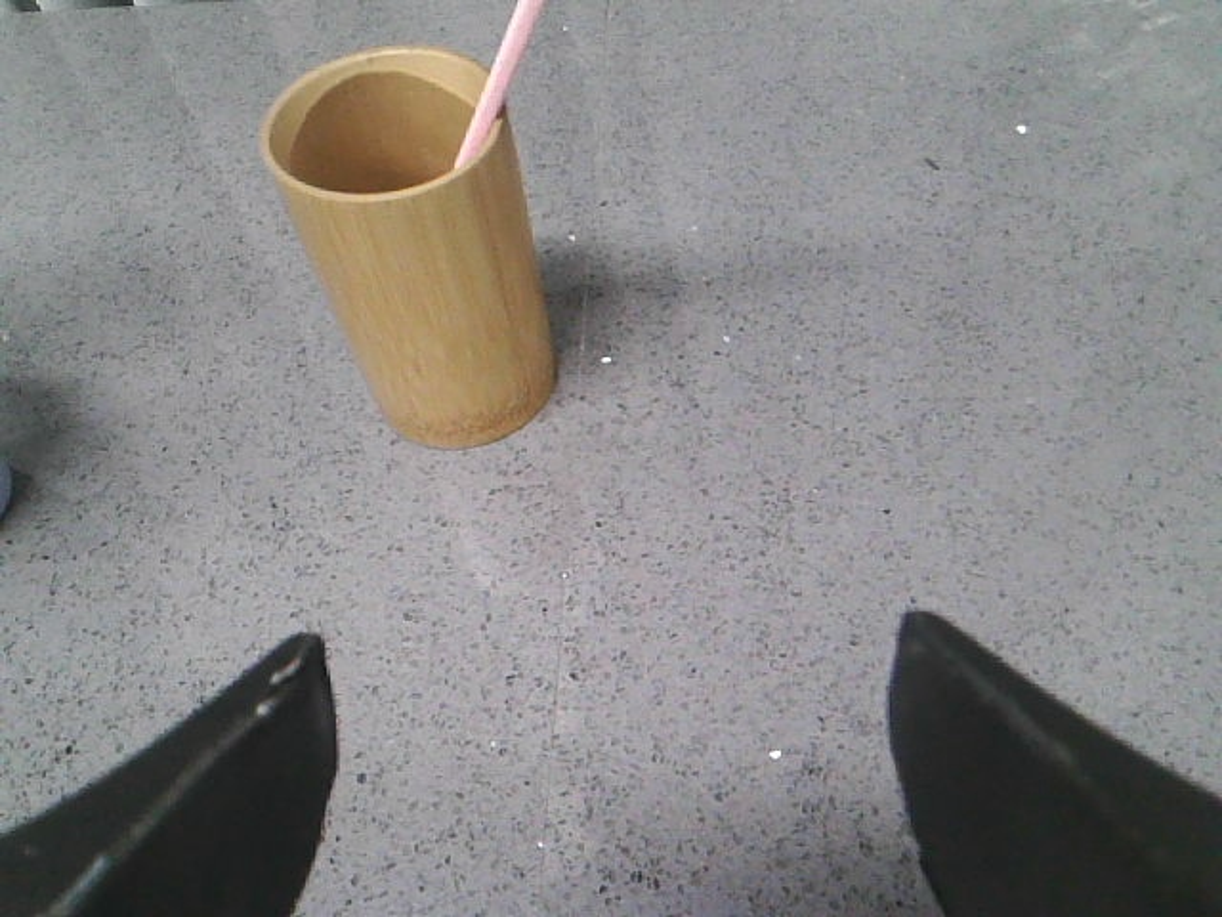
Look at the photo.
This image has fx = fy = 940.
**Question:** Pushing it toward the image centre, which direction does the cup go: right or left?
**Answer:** right

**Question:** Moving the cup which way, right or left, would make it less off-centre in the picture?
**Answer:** right

